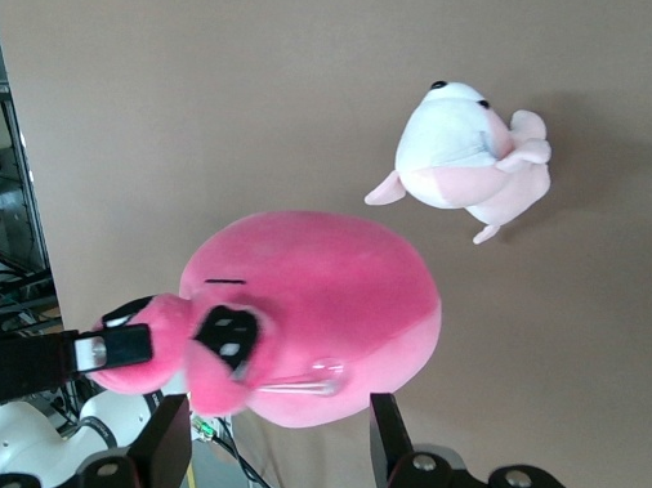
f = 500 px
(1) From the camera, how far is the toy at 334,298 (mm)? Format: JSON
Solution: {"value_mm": 262}
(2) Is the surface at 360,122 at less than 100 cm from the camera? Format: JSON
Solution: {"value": true}
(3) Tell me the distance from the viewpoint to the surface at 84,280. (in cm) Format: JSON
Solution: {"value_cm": 133.1}
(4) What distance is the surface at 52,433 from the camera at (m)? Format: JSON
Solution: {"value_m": 0.846}
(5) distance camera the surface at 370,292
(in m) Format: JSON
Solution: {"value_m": 0.272}
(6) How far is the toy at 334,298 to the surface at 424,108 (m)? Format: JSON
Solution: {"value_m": 0.244}
